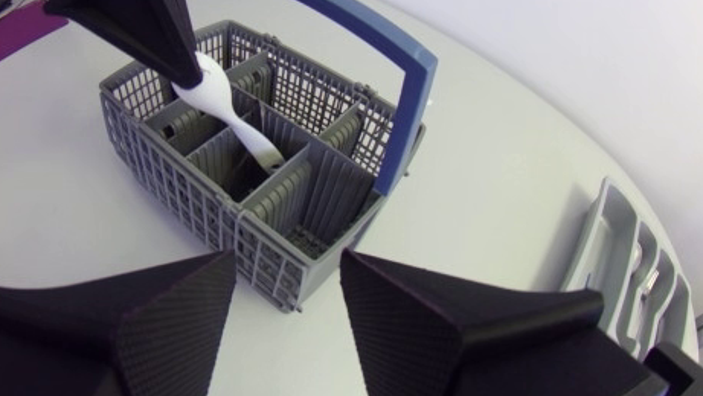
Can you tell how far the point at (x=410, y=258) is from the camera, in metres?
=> 0.333m.
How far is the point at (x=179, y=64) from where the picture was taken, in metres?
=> 0.133m.
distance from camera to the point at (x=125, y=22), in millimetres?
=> 110mm.
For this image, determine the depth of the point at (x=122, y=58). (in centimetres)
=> 39.5cm.
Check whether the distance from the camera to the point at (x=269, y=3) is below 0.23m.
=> No.
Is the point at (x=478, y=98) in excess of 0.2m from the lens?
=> Yes.
